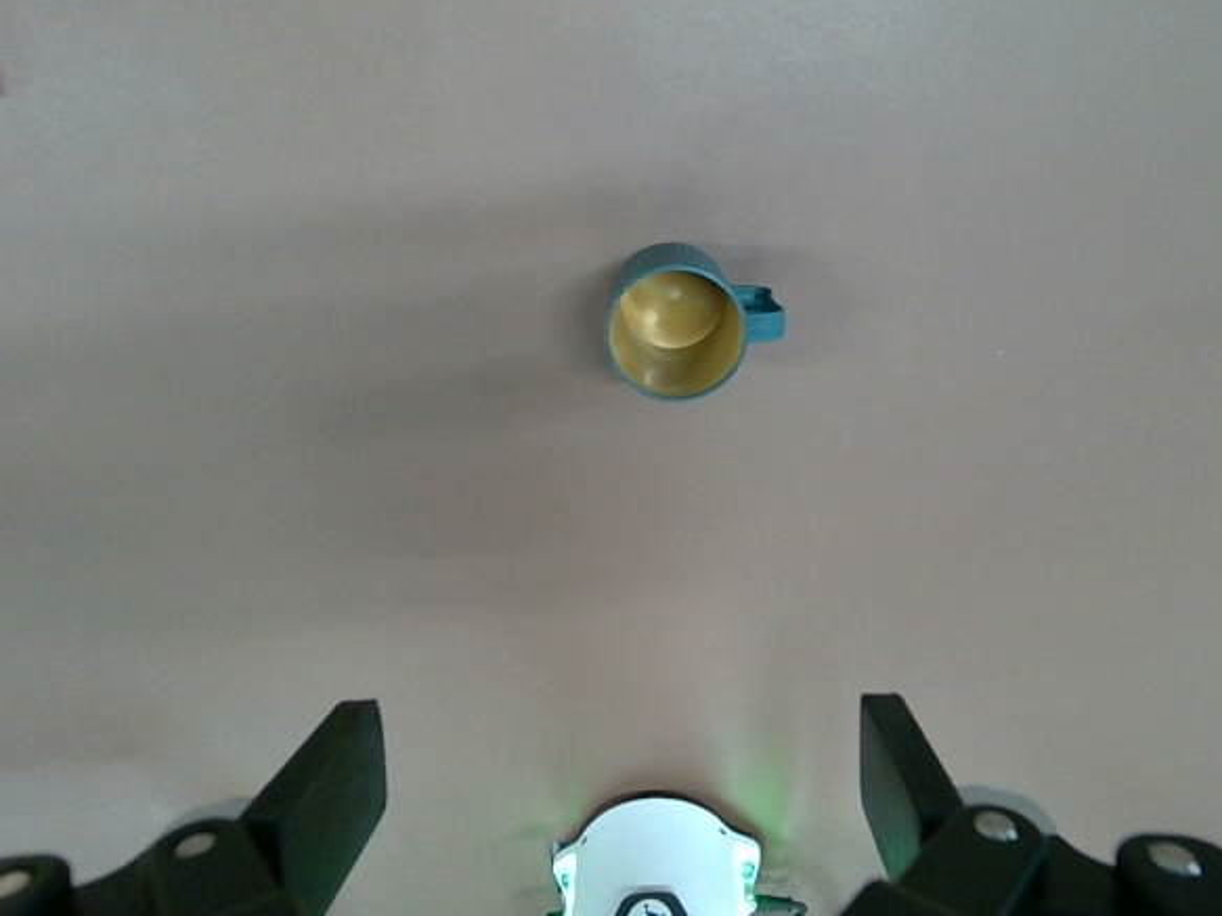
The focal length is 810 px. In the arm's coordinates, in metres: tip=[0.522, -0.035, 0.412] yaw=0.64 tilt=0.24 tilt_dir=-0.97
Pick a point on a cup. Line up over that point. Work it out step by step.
Cup: at (682, 323)
Where the gripper would land: (659, 291)
Offset right in the image ~ 0.015 m
Offset up in the image ~ -0.022 m
Image right, in the arm's axes = (cos(yaw), sin(yaw)) = (cos(0.64), sin(0.64)) = (0.802, 0.597)
Image up, in the arm's axes = (-sin(yaw), cos(yaw)) = (-0.597, 0.802)
Move = offset right * image right + offset up * image up = 0.015 * (0.802, 0.597) + (-0.022) * (-0.597, 0.802) = (0.025, -0.009) m
Target = tip + move = (0.522, -0.035) + (0.025, -0.009) = (0.547, -0.044) m
Distance to move = sqrt(0.025**2 + (-0.009)**2) = 0.027 m
Lined up already (within 0.02 m)? 0.027 >= 0.02, so no
